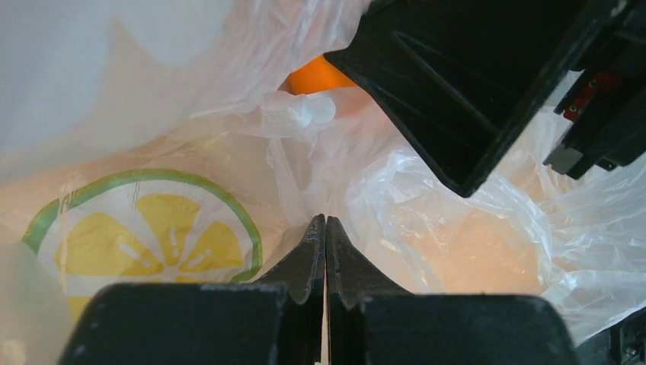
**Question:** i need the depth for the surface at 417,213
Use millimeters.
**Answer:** 200

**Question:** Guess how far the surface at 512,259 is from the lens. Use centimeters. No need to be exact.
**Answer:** 23

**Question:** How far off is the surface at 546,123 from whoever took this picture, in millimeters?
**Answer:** 215

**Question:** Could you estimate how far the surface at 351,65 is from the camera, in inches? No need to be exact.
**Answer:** 4

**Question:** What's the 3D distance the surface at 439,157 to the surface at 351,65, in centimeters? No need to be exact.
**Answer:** 4

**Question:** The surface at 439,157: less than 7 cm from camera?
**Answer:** No.

